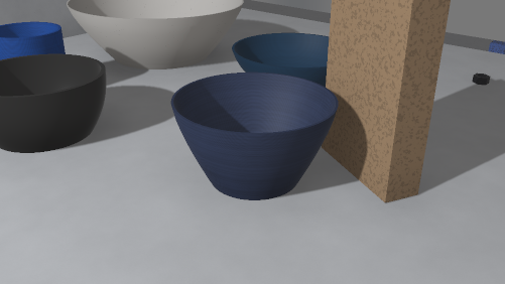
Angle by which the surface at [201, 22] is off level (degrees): 66 degrees
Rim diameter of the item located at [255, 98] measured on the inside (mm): 132 mm
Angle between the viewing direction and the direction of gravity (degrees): 64 degrees
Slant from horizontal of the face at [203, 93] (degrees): 74 degrees
